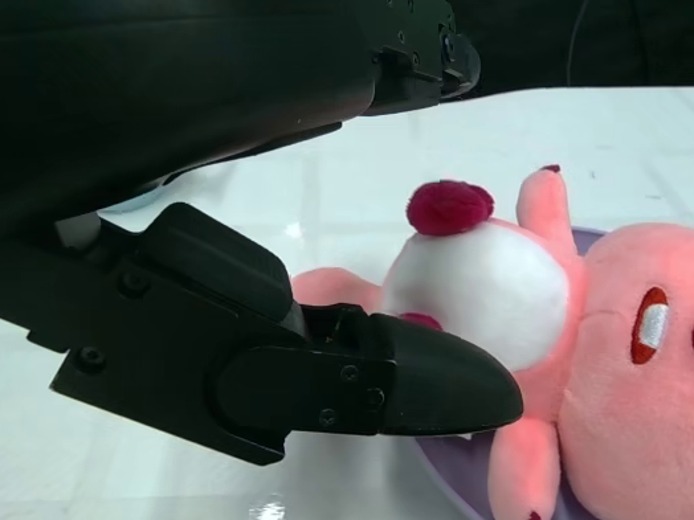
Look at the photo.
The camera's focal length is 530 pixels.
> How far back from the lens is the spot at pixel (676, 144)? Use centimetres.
The z-distance from the camera to the spot at pixel (676, 144) is 43.6 cm.
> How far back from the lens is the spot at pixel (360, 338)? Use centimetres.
The z-distance from the camera to the spot at pixel (360, 338) is 10.4 cm.
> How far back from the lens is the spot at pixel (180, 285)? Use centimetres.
The z-distance from the camera to the spot at pixel (180, 285) is 8.4 cm.
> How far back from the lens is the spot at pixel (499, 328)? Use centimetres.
The z-distance from the camera to the spot at pixel (499, 328) is 19.3 cm.
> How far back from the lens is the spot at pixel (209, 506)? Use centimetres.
The z-distance from the camera to the spot at pixel (209, 506) is 23.1 cm.
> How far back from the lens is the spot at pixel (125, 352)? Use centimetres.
The z-distance from the camera to the spot at pixel (125, 352) is 8.3 cm.
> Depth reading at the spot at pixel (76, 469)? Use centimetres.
The spot at pixel (76, 469) lies at roughly 23.8 cm from the camera.
